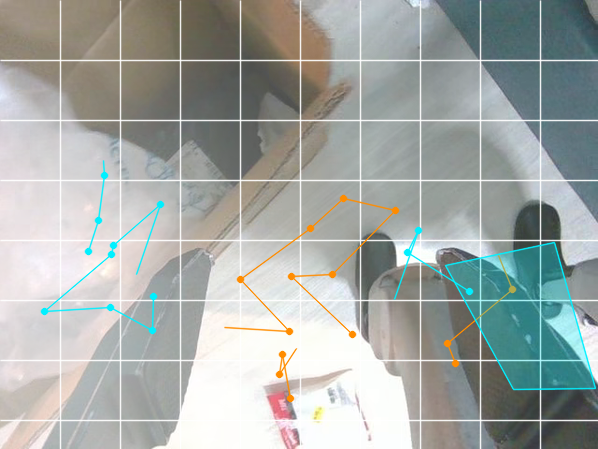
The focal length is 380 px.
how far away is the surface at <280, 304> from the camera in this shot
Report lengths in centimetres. 63.5 cm.
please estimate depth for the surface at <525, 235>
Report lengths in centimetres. 60.5 cm.
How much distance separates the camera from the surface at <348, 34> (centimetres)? 62.0 cm.
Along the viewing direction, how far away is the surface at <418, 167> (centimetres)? 62.1 cm.
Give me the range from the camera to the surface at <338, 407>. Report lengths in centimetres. 63.3 cm.
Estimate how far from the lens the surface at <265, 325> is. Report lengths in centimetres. 63.7 cm.
